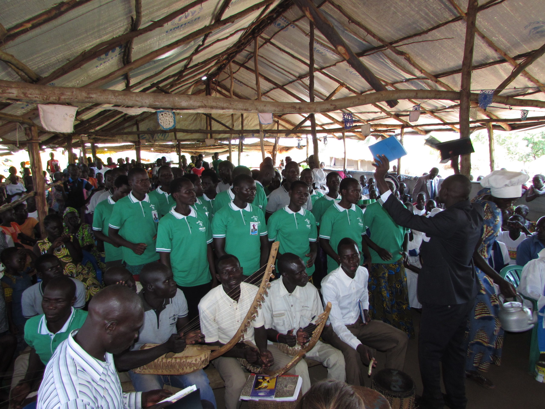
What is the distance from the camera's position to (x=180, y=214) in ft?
10.5

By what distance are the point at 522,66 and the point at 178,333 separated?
693cm

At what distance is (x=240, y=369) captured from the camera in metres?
2.54

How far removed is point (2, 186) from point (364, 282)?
8351 millimetres

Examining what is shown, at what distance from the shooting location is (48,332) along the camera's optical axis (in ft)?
7.36

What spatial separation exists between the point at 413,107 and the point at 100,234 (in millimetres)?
9881

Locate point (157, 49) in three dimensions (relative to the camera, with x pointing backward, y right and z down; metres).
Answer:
(-5.16, -1.87, -2.51)

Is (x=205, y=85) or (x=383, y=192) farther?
(x=205, y=85)

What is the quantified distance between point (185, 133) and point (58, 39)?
11.1m

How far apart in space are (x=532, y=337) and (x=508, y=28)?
4953mm

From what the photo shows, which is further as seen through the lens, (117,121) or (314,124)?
(117,121)

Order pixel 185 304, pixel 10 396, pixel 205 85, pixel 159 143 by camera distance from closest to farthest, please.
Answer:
pixel 10 396, pixel 185 304, pixel 205 85, pixel 159 143

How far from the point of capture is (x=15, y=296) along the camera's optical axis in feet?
11.2

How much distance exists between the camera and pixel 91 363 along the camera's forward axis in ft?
4.42

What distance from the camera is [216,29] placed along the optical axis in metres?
5.99

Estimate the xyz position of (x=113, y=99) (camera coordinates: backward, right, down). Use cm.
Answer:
(-377, -188, -124)

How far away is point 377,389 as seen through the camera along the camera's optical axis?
226 centimetres

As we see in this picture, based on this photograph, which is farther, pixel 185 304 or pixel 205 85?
pixel 205 85

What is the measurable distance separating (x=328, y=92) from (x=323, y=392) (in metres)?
11.3

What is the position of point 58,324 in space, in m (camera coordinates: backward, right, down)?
(-2.27, -1.52, 0.85)

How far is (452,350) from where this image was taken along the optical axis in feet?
8.58

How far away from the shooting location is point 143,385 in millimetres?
2367

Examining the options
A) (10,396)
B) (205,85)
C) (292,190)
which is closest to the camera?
(10,396)
